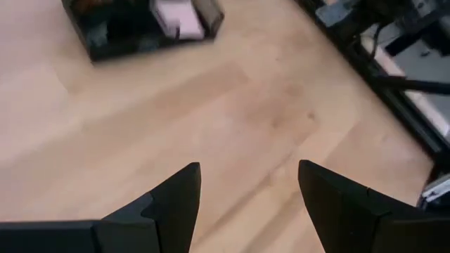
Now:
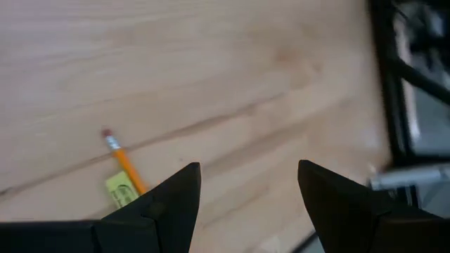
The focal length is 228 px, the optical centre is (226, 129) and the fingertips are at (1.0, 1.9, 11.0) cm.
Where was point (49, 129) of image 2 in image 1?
out of view
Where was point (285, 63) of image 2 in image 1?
[282, 126]
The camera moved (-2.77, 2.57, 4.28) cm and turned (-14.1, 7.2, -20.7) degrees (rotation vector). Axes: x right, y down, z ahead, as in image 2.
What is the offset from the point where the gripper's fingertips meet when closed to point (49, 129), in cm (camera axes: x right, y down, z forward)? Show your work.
Match in image 1: out of view, so can't triangulate
Estimated depth ~ 18.6 cm
Right of the camera ~ -14.7 cm
Down from the camera ~ 0.0 cm
Offset = (right, down, depth) - fingertips = (-14.7, 0.0, 18.6) - (1.0, 1.9, 11.0) = (-15.7, -1.9, 7.6) cm
Between the fingers? no
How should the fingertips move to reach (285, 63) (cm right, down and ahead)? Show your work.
Match in image 1: (282, 126)
Lens distortion: small
Corrected for the turn = (282, 126) rotated by (14.1, -7.2, 20.7) degrees = (261, 86)
Shift in x = 261 - 285 = -24 px
Pixels from centre = 261 - 226 = 35 px
Depth = (focal length * move right - pixels from centre * move ahead) / shift = (228 * (-2.77) - 35 * 4.28) / (-24) = (-631.56 - 149.8) / (-24) = -781.36 / (-24) = 32.6 cm
Right of the camera = (x - centre x) * depth / focal length = (285 - 226) * 32.6 / 228 = 8.4 cm
Down from the camera = (y - centre y) * depth / focal length = (63 - 129) * 32.6 / 228 = -9.4 cm
Offset = (right, down, depth) - fingertips = (8.4, -9.4, 32.6) - (1.0, 1.9, 11.0) = (7.4, -11.3, 21.6) cm
Between the fingers? no
